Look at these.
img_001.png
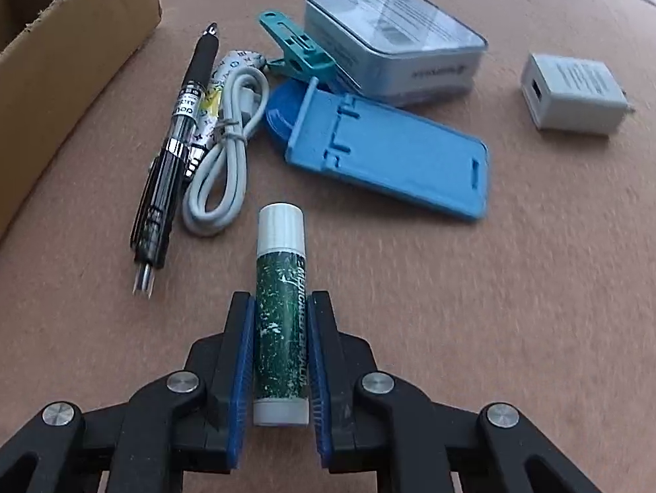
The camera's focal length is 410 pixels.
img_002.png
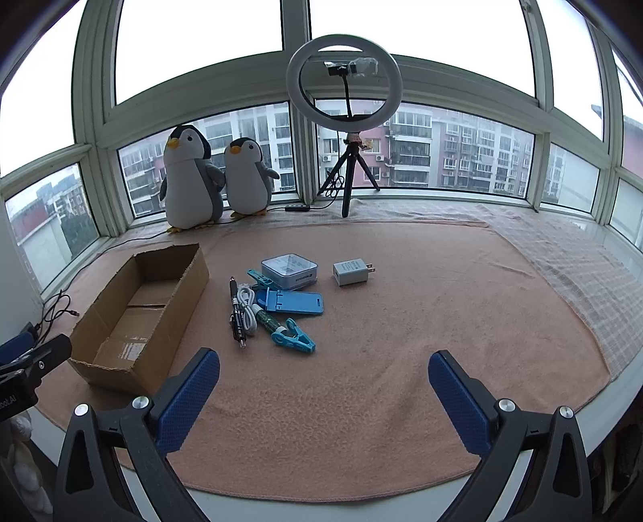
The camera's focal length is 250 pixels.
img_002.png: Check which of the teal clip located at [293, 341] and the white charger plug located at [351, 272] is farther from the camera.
the white charger plug
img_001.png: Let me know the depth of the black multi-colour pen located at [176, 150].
153 mm
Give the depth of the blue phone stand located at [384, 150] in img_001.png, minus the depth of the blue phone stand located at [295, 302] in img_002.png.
-186 mm
